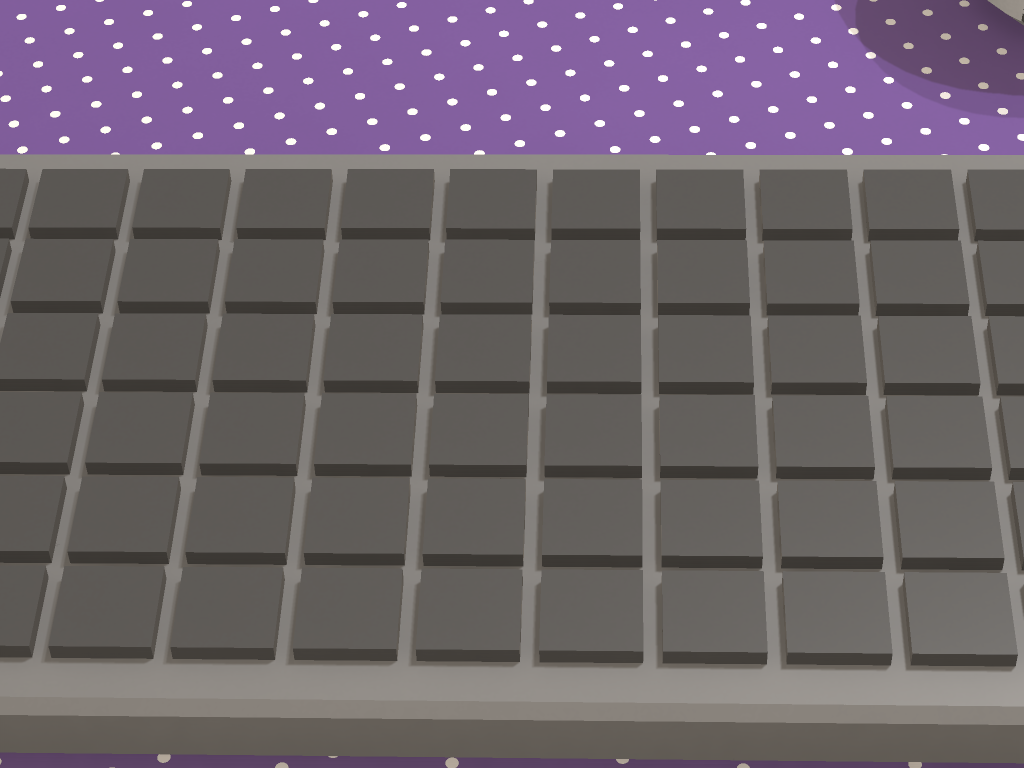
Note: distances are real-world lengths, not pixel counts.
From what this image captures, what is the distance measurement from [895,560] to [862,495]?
12mm

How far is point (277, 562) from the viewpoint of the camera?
1.296 feet

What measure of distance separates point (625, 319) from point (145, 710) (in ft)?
0.359

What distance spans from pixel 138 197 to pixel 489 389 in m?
0.081

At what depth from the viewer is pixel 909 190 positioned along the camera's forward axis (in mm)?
448

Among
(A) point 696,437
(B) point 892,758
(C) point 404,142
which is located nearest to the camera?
(B) point 892,758

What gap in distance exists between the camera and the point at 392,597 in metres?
0.386

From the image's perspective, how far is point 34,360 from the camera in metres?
0.424

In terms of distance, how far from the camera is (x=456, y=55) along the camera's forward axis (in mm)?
505

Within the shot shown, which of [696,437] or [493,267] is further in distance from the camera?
[493,267]

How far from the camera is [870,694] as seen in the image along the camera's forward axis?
1.230 ft

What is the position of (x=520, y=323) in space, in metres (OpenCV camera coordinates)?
(0.001, -0.010, 0.427)

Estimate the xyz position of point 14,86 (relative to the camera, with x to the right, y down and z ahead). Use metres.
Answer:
(-0.101, -0.061, 0.502)

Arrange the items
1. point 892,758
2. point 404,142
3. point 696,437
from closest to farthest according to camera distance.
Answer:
1. point 892,758
2. point 696,437
3. point 404,142

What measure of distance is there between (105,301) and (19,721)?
89 millimetres

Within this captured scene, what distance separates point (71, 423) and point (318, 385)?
0.042 m

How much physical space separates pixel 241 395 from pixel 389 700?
0.221 feet

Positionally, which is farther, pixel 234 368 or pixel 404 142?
pixel 404 142

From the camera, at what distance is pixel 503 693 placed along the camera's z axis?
377 mm

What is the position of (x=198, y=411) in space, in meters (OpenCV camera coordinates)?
(-0.053, 0.005, 0.419)

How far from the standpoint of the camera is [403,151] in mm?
485

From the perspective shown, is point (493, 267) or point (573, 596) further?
point (493, 267)

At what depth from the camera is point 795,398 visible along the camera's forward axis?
0.413 m
